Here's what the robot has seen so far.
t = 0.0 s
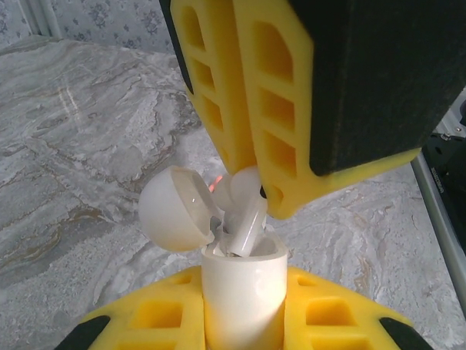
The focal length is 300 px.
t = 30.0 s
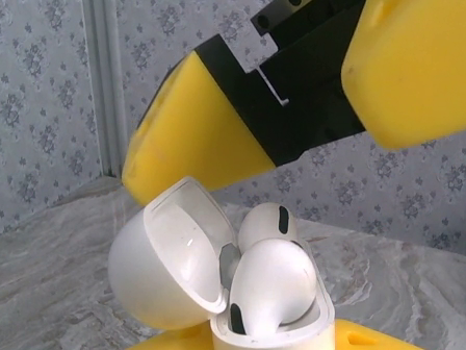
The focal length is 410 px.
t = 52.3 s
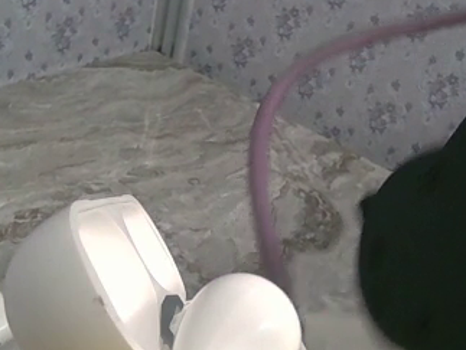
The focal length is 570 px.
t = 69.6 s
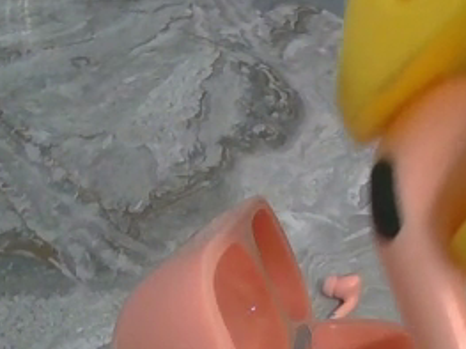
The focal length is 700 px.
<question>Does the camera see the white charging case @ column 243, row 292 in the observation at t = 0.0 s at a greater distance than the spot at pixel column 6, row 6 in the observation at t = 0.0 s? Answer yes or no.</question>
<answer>no</answer>
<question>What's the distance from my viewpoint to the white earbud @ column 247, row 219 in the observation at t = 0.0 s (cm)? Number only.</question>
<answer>7.9</answer>
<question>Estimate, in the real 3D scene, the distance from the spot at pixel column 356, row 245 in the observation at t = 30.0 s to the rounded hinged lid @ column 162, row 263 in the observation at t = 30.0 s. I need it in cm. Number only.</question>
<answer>60.4</answer>
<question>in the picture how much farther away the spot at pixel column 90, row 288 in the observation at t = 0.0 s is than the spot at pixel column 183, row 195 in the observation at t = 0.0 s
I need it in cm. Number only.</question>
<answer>17.9</answer>
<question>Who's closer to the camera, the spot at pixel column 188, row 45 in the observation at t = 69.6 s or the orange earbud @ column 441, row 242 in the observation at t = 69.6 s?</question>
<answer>orange earbud @ column 441, row 242 in the observation at t = 69.6 s</answer>
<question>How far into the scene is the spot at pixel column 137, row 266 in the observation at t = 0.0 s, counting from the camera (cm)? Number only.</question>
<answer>26.4</answer>
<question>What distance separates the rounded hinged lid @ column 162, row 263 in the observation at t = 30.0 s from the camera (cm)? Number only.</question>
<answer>6.1</answer>
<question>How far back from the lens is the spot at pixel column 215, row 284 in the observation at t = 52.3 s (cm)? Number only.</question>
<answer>6.9</answer>
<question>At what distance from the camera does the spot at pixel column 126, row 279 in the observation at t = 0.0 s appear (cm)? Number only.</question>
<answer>25.5</answer>
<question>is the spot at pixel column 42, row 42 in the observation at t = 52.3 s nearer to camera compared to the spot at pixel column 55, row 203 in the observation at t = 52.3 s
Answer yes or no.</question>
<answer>no</answer>
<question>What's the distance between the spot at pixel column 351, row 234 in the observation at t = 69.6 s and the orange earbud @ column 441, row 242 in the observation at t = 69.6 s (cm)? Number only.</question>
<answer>38.6</answer>
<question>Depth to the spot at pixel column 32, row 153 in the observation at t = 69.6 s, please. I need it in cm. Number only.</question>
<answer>43.8</answer>
